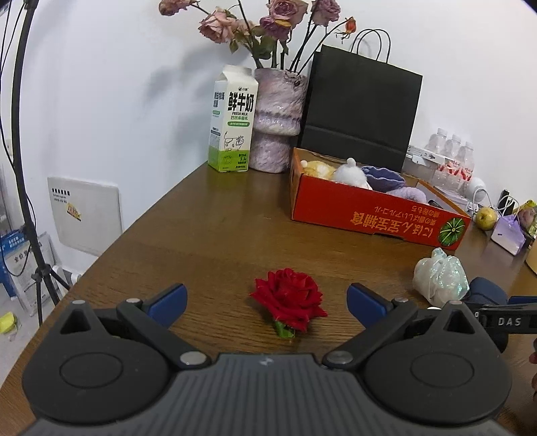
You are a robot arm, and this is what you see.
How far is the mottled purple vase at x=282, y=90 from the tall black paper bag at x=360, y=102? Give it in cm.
approximately 18.0 cm
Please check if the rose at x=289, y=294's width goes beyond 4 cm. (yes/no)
yes
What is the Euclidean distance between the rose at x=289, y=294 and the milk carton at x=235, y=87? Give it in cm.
approximately 43.3 cm
